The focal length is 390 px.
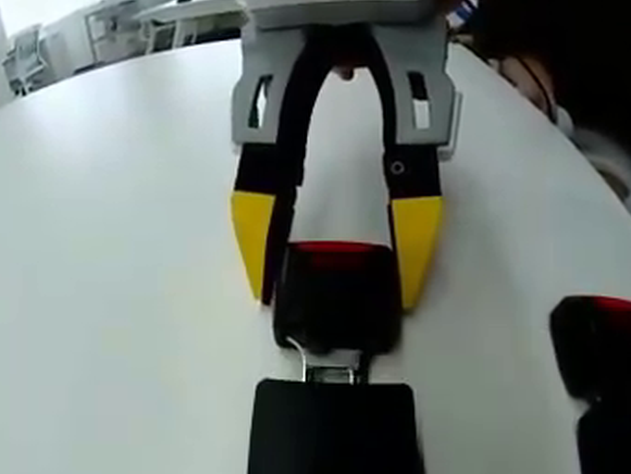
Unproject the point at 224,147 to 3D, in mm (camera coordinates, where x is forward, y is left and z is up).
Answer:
(296, 70, 72)

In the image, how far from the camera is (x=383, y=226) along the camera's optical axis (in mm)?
217

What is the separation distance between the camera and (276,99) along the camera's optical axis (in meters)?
0.168

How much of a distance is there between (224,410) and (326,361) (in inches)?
1.75

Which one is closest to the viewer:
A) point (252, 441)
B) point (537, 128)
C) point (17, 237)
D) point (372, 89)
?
point (252, 441)

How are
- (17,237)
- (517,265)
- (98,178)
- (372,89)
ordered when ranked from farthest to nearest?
(372,89) > (98,178) > (17,237) > (517,265)

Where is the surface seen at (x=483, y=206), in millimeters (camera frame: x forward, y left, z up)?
(233, -105, 23)

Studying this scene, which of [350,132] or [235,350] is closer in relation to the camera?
[235,350]

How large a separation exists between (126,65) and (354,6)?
604mm

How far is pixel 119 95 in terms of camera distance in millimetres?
452

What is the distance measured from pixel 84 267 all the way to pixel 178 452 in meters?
0.134

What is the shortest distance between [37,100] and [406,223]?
0.716 m

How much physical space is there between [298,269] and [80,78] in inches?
27.60

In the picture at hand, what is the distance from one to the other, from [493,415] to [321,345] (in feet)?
0.245

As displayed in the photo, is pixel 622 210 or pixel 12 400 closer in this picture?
pixel 12 400

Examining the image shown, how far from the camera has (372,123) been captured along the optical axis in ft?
1.054

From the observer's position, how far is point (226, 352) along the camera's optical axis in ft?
0.518

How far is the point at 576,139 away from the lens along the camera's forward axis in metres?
0.629

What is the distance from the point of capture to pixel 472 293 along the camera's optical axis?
0.587 ft

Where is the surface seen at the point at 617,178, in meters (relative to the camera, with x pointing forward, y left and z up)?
(0.545, -0.526, 0.139)

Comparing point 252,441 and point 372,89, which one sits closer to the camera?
point 252,441

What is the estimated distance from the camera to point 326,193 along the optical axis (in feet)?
0.791

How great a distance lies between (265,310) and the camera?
0.175 metres
